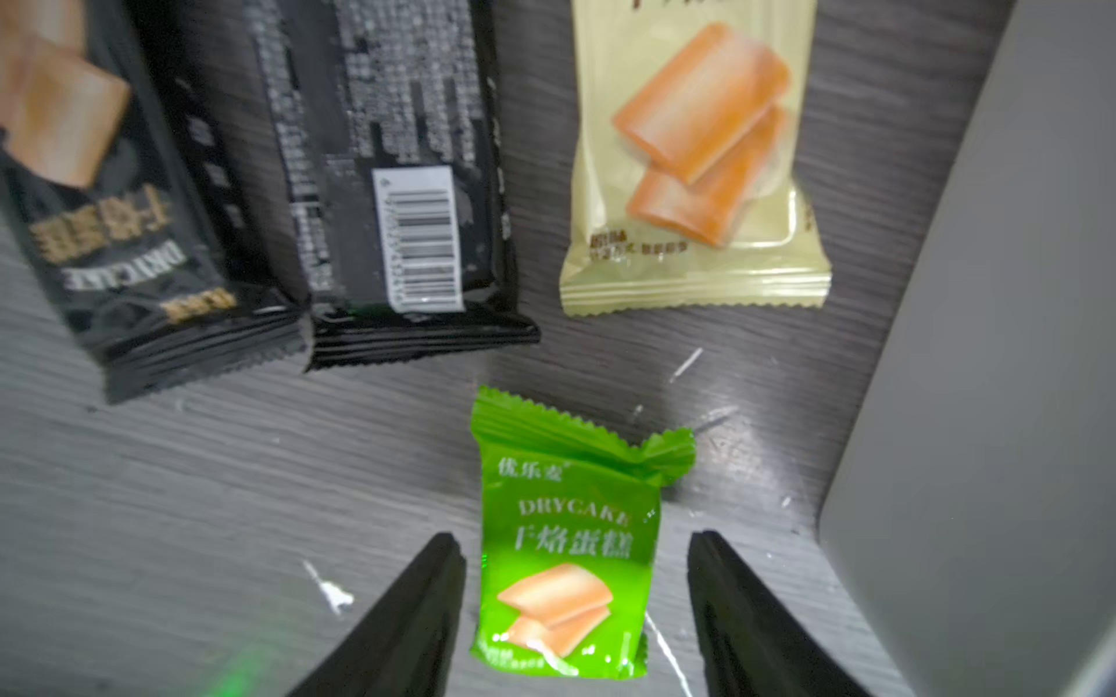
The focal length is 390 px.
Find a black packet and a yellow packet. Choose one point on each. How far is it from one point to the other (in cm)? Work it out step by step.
Black packet: pixel (378, 71), depth: about 6.9 cm
Yellow packet: pixel (695, 228), depth: about 7.4 cm
Offset in the image plane: about 6.3 cm
Depth offset = 7.4 - 6.9 = 0.5 cm
Total distance = sqrt(offset in the image plane^2 + depth offset^2) = sqrt(6.3^2 + 0.5^2) = 6.3 cm
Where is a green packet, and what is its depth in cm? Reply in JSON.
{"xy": [571, 487], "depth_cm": 8.7}
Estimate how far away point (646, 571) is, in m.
0.090
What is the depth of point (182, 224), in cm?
7.8
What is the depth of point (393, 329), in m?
0.082
